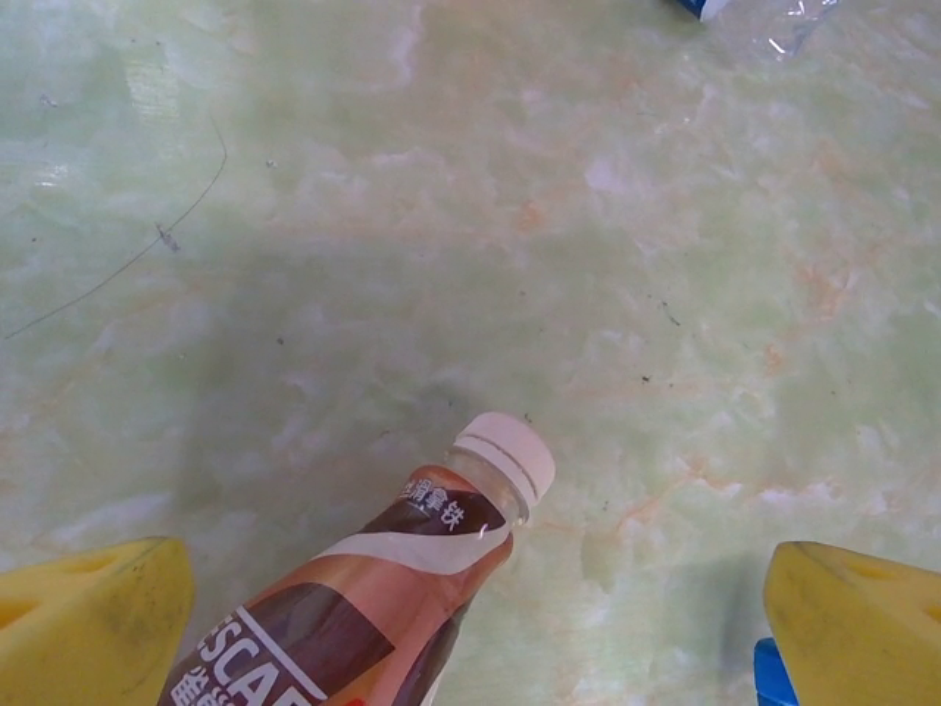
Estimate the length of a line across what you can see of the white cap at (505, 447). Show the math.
Real span ≈ 3.1 cm
Edges: (473, 420), (549, 485)
Apparent span = √((549 - 473)² + (485 - 420)²) = 100 px
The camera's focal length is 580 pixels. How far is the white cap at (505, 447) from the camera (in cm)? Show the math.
Distance = focal length × real span / apparent span = 580 × 3.1 / 100 = 18.0 cm
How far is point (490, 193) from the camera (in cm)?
23.1
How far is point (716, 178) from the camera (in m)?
0.267
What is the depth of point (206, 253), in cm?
19.4
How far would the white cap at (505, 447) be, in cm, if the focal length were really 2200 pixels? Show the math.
Distance = focal length × real span / apparent span = 2200 × 3.1 / 100 = 68.2 cm
